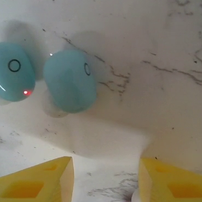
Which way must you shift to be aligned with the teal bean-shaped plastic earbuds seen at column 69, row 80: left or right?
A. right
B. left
B
